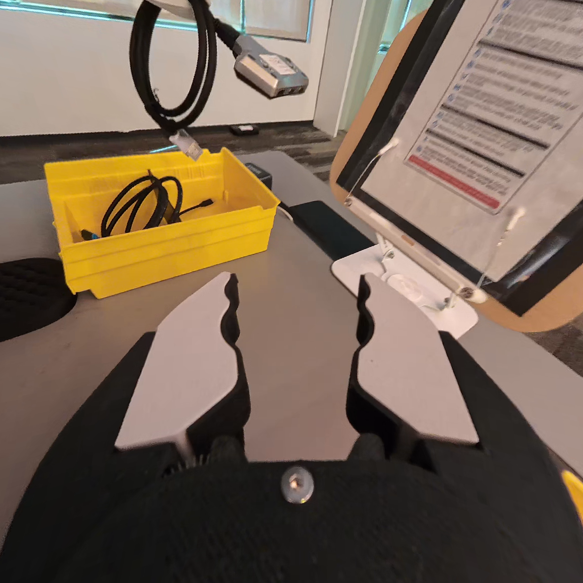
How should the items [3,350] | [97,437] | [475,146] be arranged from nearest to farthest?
1. [97,437]
2. [475,146]
3. [3,350]

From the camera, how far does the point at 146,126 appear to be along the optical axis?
8.130ft

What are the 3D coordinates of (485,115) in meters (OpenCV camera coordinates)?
(0.197, -0.179, 0.275)

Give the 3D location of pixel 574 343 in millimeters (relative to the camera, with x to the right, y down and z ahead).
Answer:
(1499, 271, 1432)

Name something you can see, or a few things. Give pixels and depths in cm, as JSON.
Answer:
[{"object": "yellow plastic bin", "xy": [170, 255], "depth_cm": 39.9}, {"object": "white-labelled silver switch", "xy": [271, 69], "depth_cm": 24.5}]

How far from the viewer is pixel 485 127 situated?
27.6 centimetres

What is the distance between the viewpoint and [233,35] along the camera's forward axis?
0.254 metres

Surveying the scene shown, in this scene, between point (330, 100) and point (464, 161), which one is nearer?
point (464, 161)

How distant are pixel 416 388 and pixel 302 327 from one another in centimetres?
33.5

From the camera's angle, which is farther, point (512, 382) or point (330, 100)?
point (330, 100)

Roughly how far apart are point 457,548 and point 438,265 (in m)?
0.311

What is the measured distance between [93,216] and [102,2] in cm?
249.8

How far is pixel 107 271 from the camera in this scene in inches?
14.33

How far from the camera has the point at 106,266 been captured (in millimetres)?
359

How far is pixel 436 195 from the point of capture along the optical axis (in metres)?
0.315

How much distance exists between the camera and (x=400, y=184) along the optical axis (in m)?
0.344

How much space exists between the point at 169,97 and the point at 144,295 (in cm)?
277.0

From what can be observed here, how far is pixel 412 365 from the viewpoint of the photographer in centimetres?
7.8
